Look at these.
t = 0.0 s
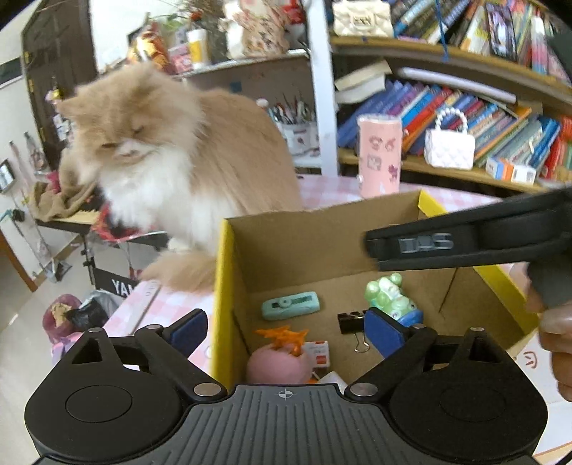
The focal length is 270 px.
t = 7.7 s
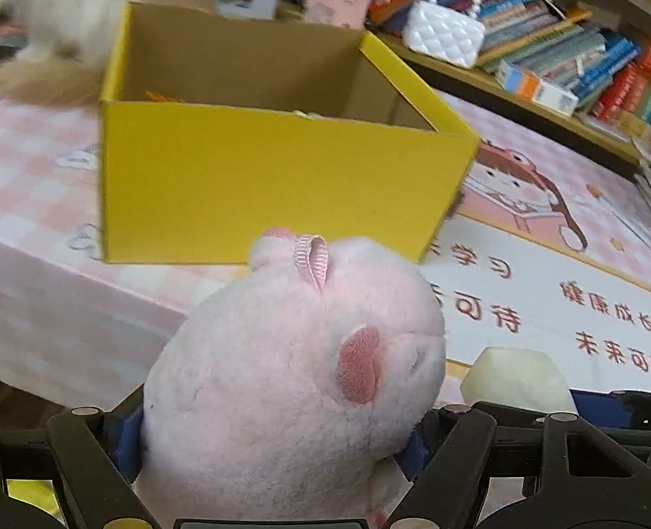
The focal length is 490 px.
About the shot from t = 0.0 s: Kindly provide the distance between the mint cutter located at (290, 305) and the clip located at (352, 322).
7.5 cm
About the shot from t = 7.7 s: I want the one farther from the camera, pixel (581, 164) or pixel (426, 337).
pixel (581, 164)
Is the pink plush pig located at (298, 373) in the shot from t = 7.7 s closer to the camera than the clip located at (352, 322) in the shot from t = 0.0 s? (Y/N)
Y
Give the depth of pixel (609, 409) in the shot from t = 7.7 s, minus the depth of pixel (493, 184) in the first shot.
-30.2 cm
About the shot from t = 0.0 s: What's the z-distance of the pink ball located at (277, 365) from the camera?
19.5 cm
